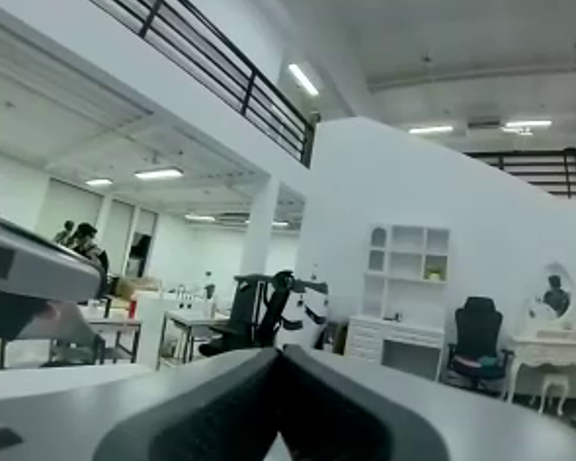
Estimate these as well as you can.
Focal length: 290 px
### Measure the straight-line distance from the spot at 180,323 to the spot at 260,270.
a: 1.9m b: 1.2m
b

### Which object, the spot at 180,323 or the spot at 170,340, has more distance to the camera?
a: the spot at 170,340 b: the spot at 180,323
a

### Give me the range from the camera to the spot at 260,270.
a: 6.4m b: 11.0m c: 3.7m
c

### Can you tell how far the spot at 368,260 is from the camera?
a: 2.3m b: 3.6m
b

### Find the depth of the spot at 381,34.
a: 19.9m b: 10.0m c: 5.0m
c

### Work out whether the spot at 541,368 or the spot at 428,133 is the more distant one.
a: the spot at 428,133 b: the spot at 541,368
a

